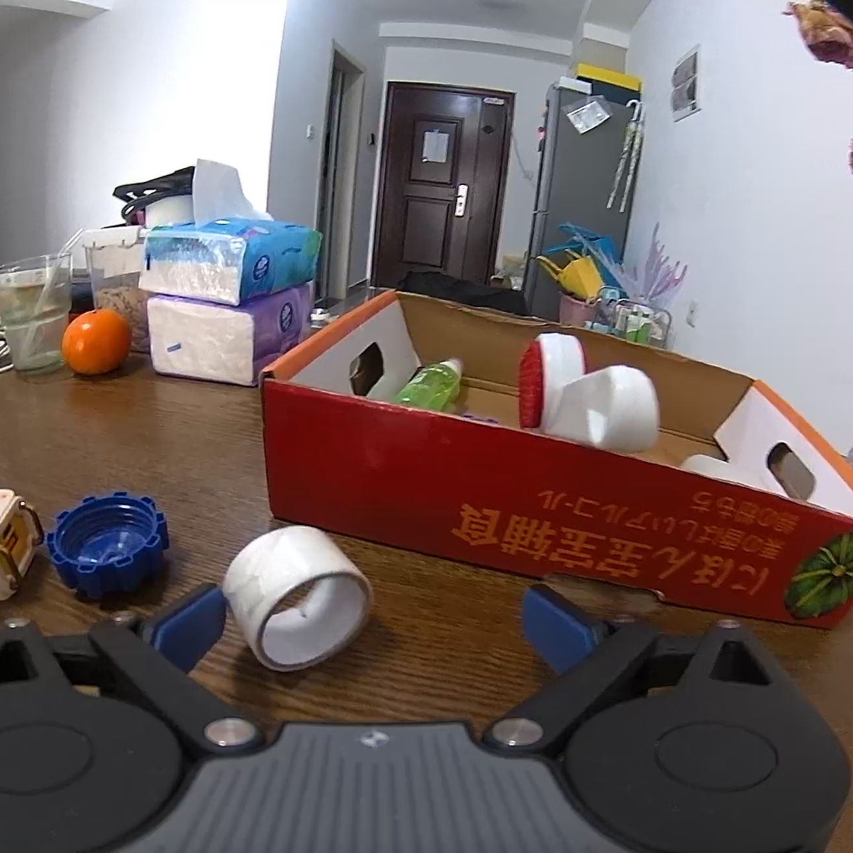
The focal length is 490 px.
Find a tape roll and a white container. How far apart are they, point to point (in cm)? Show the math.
Tape roll: pixel (285, 561), depth ≈ 14.6 cm
White container: pixel (113, 250), depth ≈ 37.5 cm
Difference across the image ≈ 32.2 cm
Depth difference = 37.5 - 14.6 = 22.9 cm
Distance = √(difference across the image² + depth difference²) = √(32.2² + 22.9²) = 39.5 cm
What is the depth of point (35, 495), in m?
0.229
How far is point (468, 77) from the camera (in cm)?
331.4
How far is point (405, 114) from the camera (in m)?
3.672
